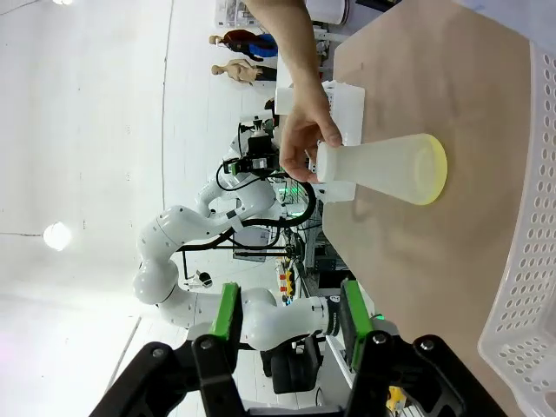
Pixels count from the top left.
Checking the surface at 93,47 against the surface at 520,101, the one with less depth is the surface at 520,101.
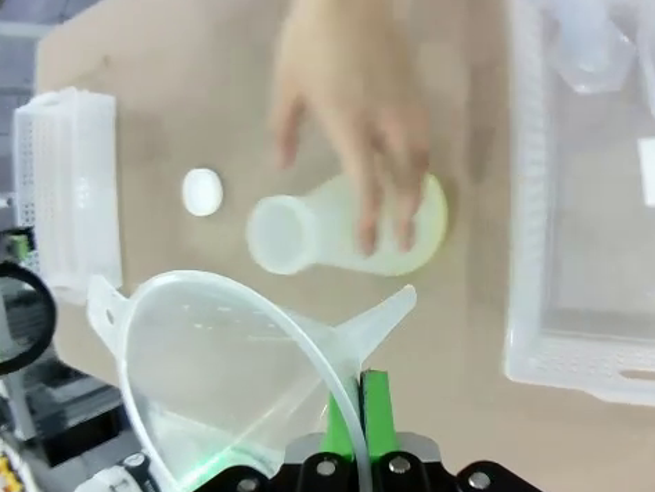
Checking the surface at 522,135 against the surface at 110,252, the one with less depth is the surface at 522,135.
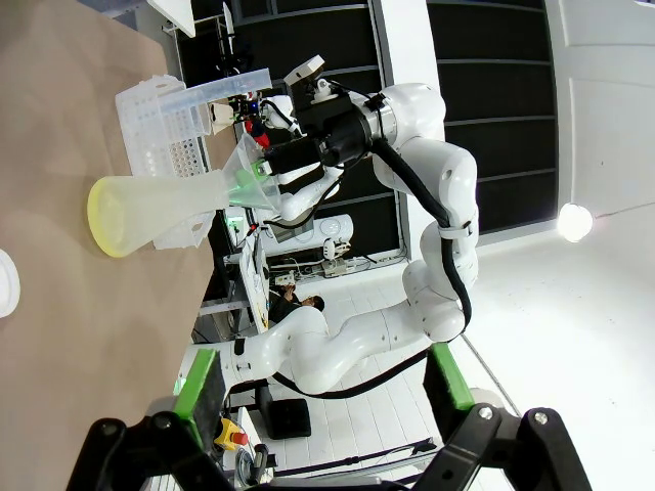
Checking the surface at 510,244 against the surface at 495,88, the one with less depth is the surface at 495,88.
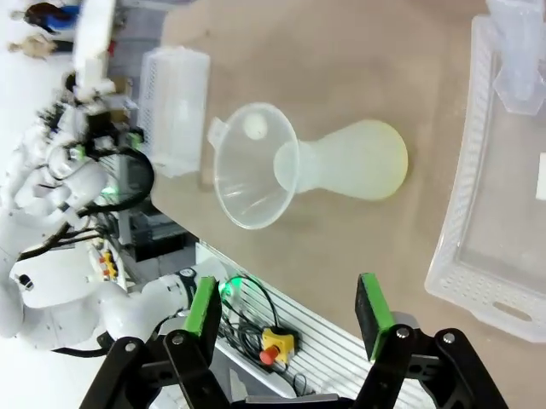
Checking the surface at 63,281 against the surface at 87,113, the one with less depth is the surface at 87,113.
